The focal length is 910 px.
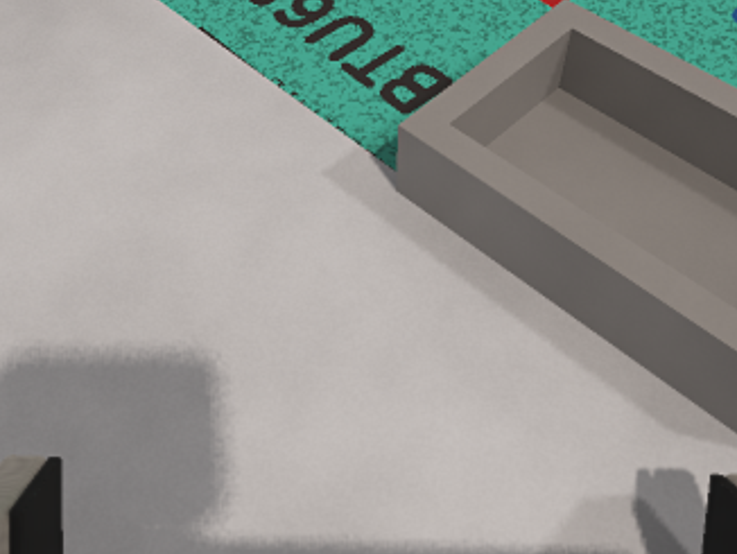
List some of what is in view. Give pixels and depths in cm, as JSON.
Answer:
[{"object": "tray", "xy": [681, 202], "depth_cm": 20.4}]

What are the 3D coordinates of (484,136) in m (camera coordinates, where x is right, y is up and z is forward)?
(0.026, 0.032, 0.210)

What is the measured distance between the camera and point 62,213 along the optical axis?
0.206 meters

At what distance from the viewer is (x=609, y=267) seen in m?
0.172

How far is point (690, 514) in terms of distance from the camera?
16.5 centimetres

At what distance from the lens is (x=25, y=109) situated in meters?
0.227

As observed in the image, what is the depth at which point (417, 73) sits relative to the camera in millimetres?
234

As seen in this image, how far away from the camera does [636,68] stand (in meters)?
0.205

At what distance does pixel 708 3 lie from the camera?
249mm

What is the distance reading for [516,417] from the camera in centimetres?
17.6
